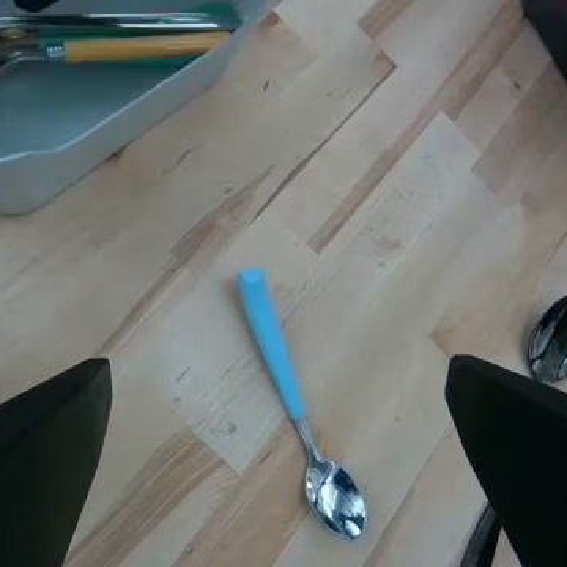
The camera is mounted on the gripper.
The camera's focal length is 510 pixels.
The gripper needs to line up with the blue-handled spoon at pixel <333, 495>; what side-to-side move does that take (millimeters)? I'd say 43 millimeters right.
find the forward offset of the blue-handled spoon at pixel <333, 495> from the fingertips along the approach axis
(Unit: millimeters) Approx. 126 millimeters.
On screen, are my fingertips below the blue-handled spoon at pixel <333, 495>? No.
